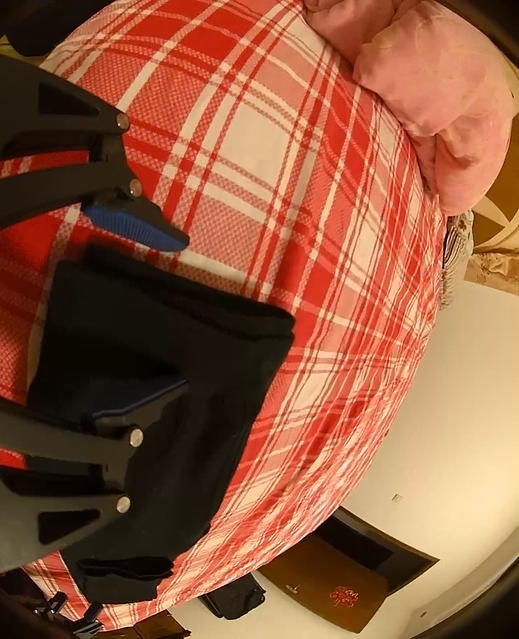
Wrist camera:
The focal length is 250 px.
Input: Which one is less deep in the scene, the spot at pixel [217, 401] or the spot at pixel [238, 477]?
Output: The spot at pixel [217, 401]
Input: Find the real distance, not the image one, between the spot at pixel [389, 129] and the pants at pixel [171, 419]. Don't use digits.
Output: Thirty-nine centimetres
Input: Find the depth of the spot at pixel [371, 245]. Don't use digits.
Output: Twenty-four centimetres
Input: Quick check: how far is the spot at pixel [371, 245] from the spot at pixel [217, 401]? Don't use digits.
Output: Twenty-two centimetres
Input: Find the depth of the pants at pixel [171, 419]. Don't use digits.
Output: Thirteen centimetres
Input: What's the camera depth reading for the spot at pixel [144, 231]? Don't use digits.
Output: Nine centimetres
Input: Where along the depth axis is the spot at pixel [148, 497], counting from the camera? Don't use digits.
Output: Thirteen centimetres
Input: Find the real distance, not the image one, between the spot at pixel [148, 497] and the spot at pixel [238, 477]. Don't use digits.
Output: Eleven centimetres
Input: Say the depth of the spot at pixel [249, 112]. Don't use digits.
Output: Eleven centimetres
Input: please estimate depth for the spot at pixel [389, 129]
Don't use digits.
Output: Twenty-one centimetres
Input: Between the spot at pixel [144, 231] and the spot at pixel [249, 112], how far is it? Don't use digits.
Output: Ten centimetres
